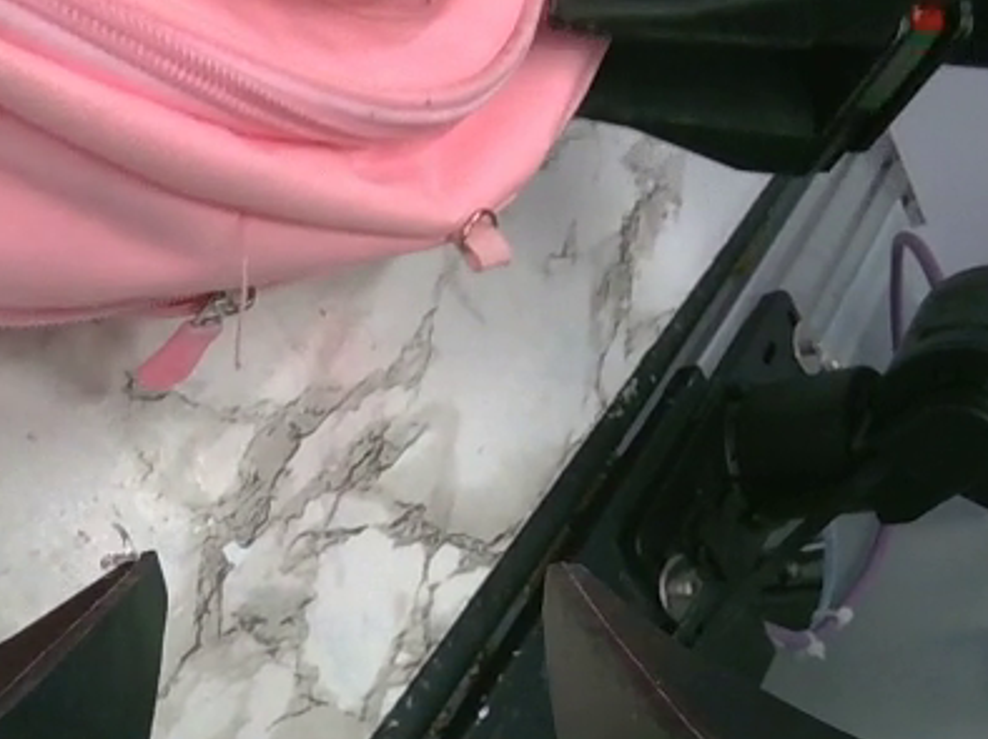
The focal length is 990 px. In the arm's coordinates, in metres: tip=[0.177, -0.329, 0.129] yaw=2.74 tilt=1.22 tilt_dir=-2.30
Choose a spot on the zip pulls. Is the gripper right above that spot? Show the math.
Zip pulls: at (477, 239)
Going straight down, the gripper lands at: (43, 623)
Error right in the image ≈ 0.053 m
Error up in the image ≈ 0.082 m
Image right, in the arm's axes = (cos(yaw), sin(yaw)) = (cos(2.74), sin(2.74)) = (-0.920, 0.391)
Image up, in the arm's axes = (-sin(yaw), cos(yaw)) = (-0.391, -0.920)
Move = error right · image right + error up · image up = 0.053 · (-0.920, 0.391) + 0.082 · (-0.391, -0.920) = (-0.081, -0.055) m
New position = tip + move = (0.177, -0.329) + (-0.081, -0.055) = (0.096, -0.384) m
Distance to move = √((-0.081)² + (-0.055)²) = 0.098 m
Lined up (within 0.02 m)? 0.098 ≥ 0.02, so no
